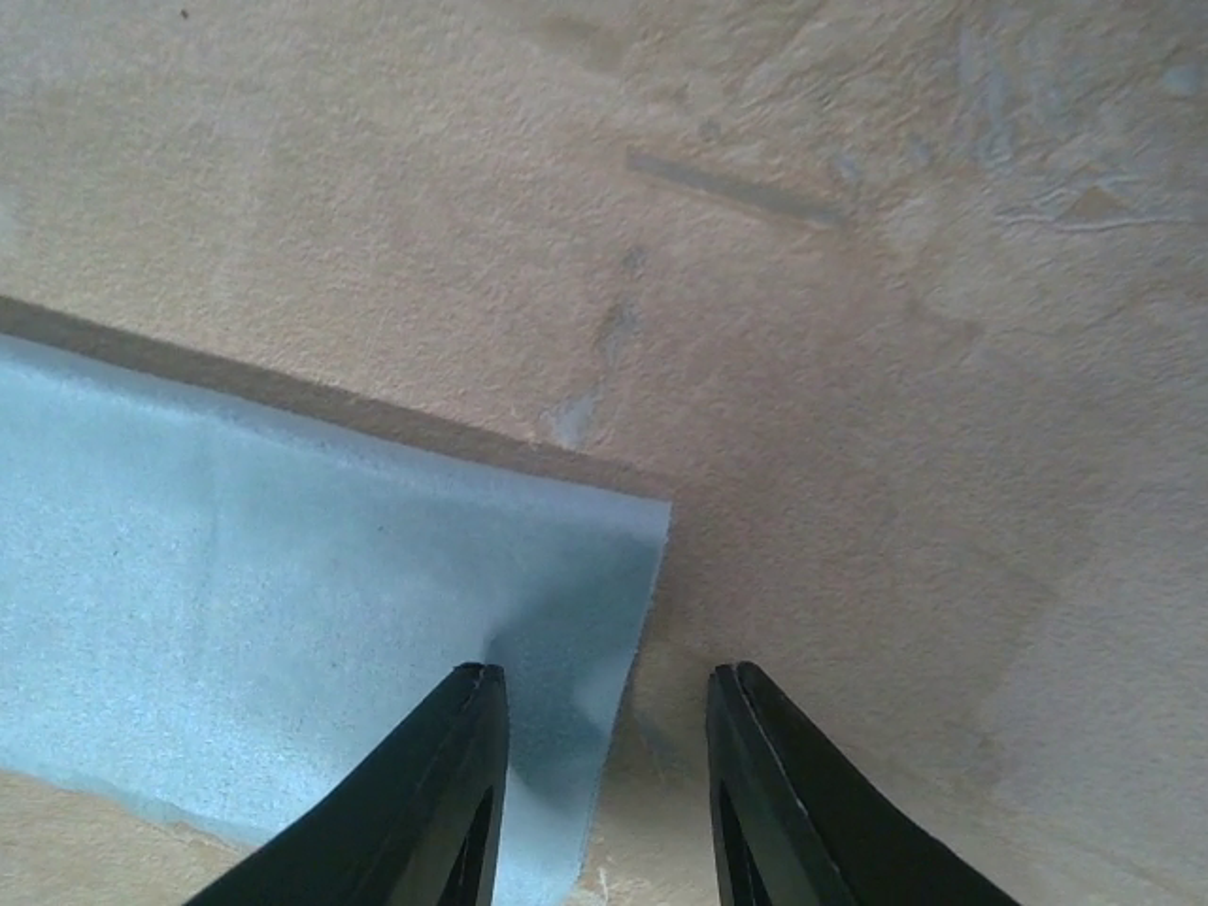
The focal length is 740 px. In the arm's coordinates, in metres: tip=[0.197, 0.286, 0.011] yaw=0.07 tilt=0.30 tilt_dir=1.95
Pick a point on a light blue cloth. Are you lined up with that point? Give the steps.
Light blue cloth: pixel (240, 584)
Spot straight below the gripper: (610, 698)
Error right in the picture ≈ -0.051 m
Error up in the picture ≈ 0.015 m
Picture right, in the arm's axes = (cos(yaw), sin(yaw)) = (cos(0.07), sin(0.07)) = (0.998, 0.070)
Picture up, in the arm's axes = (-sin(yaw), cos(yaw)) = (-0.070, 0.998)
Move = error right × picture right + error up × picture up = -0.051 × (0.998, 0.070) + 0.015 × (-0.070, 0.998) = (-0.052, 0.011) m
New position = tip + move = (0.197, 0.286) + (-0.052, 0.011) = (0.145, 0.297) m
Length of the move = √((-0.052)² + 0.011²) = 0.053 m
Lined up (within 0.02 m)? 0.053 ≥ 0.02, so no
